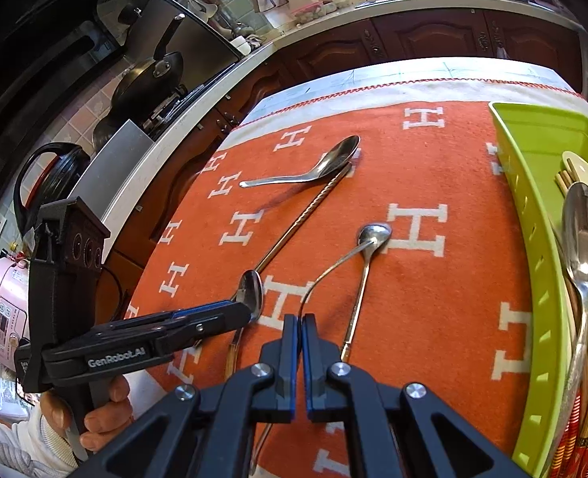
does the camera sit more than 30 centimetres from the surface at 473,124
No
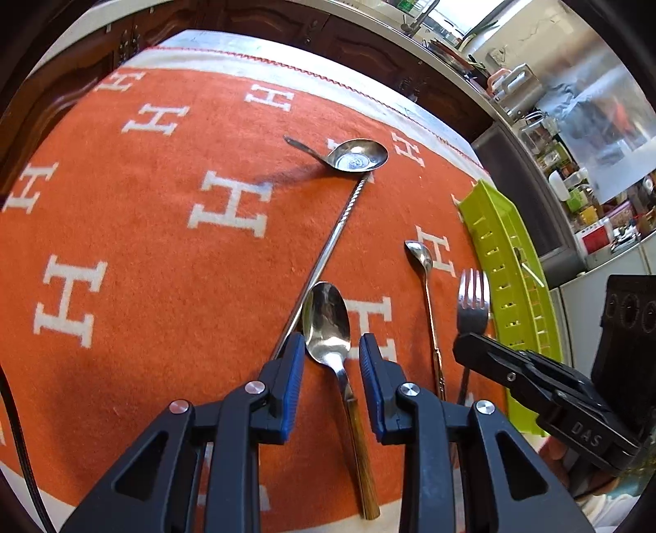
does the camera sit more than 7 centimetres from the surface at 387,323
Yes
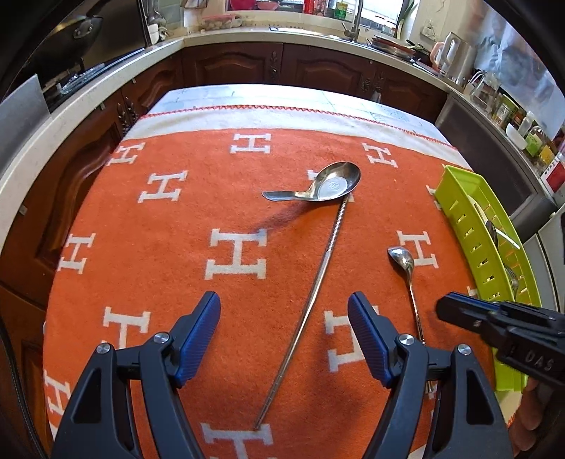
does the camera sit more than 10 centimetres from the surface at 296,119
Yes
